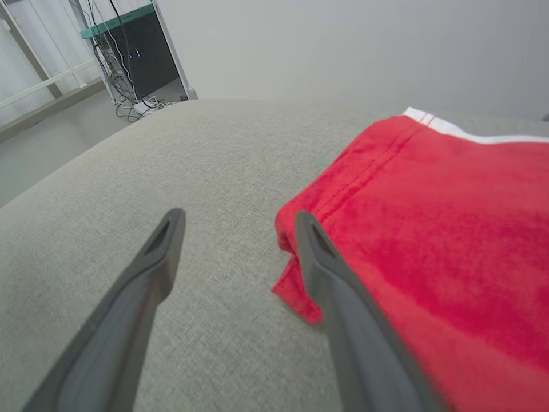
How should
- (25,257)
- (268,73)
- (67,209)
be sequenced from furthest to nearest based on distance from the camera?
(268,73) > (67,209) > (25,257)

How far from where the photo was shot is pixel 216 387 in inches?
5.19

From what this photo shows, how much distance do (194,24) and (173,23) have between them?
0.115m

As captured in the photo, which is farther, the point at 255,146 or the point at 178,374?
the point at 255,146

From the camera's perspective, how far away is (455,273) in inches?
4.33

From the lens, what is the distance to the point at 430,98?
21.88 inches

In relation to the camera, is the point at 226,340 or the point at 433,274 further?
the point at 226,340

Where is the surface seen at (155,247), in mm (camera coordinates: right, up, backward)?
(-37, -13, -84)

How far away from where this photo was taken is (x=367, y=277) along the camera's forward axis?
121 millimetres

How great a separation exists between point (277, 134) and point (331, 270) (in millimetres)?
254

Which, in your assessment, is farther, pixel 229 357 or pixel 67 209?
pixel 67 209

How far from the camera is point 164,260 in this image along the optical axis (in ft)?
0.257

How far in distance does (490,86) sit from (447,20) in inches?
5.05

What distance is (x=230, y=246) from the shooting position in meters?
0.194

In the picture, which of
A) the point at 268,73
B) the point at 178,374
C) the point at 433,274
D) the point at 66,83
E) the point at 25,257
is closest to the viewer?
the point at 433,274

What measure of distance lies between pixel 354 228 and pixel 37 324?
21.6 centimetres

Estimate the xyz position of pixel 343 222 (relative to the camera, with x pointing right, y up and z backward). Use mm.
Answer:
(32, -8, -141)

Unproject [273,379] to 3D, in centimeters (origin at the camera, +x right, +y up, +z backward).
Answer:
(-0.1, -8.0, -13.1)

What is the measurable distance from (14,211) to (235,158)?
265 mm

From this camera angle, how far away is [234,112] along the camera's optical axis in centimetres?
40.2

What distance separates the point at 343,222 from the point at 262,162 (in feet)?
0.476

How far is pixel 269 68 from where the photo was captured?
743 mm

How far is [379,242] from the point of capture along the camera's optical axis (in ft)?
0.422
